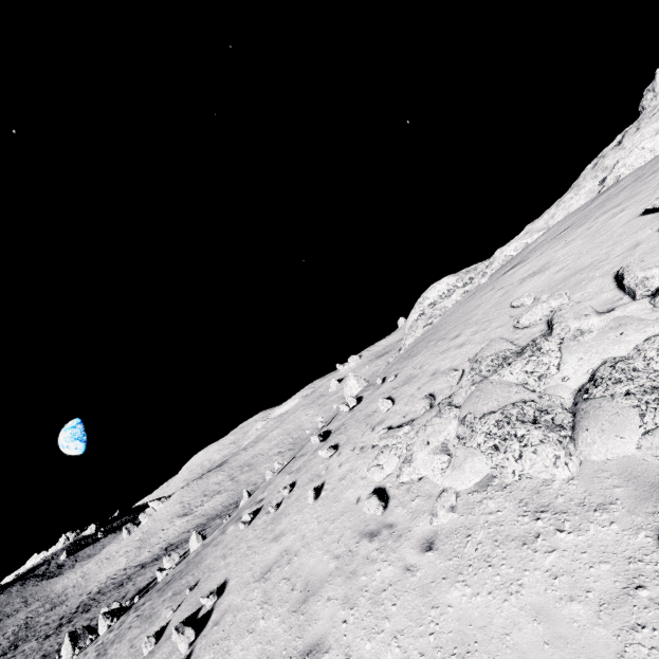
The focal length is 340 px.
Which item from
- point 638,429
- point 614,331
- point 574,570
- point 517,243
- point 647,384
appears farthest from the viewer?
point 517,243

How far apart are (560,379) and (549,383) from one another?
187mm

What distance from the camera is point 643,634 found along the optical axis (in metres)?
2.99

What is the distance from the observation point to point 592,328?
617cm

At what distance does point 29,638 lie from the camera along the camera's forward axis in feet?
156

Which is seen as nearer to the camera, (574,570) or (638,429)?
(574,570)

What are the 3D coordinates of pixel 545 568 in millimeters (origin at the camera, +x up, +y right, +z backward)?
(-2779, 2506, -3935)

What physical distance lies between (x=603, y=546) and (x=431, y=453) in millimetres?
2917

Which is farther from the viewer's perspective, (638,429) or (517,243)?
(517,243)

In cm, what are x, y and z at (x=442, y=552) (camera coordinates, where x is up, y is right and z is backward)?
(-329, 167, -499)

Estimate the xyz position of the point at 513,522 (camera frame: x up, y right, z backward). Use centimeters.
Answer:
(-265, 253, -465)

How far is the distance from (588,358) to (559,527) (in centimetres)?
301

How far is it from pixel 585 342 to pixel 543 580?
405 cm

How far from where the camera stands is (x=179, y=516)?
211 feet

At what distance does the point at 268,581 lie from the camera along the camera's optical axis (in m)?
7.64

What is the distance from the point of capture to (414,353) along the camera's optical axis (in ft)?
46.8

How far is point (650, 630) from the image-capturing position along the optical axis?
2982mm

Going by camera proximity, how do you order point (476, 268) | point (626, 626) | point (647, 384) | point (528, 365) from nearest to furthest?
1. point (626, 626)
2. point (647, 384)
3. point (528, 365)
4. point (476, 268)

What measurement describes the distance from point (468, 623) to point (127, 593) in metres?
46.0

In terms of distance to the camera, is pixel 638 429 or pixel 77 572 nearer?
pixel 638 429

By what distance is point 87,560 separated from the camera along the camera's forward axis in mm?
77643

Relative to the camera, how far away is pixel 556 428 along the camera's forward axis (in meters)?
5.19

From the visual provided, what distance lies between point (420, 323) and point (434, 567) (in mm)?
16061
